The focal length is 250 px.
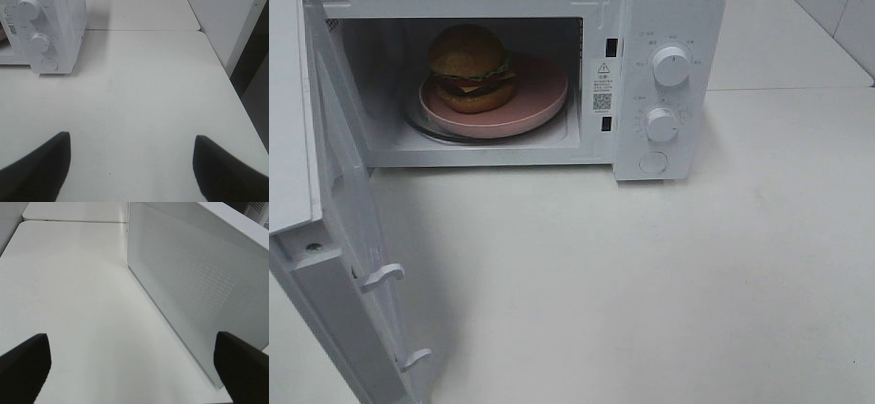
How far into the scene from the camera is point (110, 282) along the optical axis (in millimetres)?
580

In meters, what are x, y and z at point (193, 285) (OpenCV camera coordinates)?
(0.083, -0.028, 0.372)

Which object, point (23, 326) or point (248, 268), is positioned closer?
point (248, 268)

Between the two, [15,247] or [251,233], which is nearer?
[251,233]

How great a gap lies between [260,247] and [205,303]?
12.4 centimetres

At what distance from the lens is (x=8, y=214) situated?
28.54 inches

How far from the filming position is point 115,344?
466 mm

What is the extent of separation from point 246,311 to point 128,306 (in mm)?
279

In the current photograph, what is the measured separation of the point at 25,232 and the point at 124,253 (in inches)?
11.34

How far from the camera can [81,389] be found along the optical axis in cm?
40.3

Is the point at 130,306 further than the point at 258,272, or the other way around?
the point at 130,306

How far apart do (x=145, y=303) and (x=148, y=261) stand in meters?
0.095

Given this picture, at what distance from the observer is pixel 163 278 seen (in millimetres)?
454

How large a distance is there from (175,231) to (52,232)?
463 mm

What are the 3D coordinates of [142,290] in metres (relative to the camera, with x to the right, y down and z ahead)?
(0.012, -0.032, 0.566)

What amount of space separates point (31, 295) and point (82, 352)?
0.607 ft

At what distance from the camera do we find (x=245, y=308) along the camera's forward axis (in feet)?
0.960

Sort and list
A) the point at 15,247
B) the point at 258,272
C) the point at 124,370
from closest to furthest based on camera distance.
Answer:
1. the point at 258,272
2. the point at 124,370
3. the point at 15,247

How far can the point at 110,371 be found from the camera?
1.406ft

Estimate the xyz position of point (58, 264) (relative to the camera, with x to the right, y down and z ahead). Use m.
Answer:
(-0.189, -0.095, 0.616)

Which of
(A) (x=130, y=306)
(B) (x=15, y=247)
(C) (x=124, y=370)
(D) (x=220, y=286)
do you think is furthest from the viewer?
(B) (x=15, y=247)

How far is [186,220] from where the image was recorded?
1.124ft

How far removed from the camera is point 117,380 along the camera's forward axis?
0.418 meters
